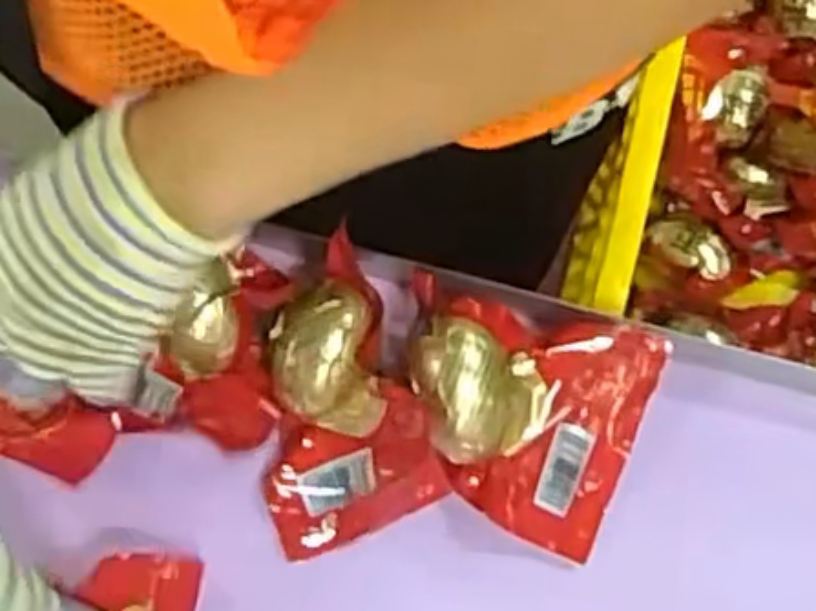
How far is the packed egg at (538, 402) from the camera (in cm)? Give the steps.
Edges: (407, 345), (649, 404)
Physical size ~ 10.0 cm
Size in pixels = sqrt((649 - 407)**2 + (404 - 345)**2) = 249 px
Focal length ~ 1170 px
Distance from the camera = focal length * physical size / size in pixels = 1170 * 10.0 / 249 = 47.0 cm
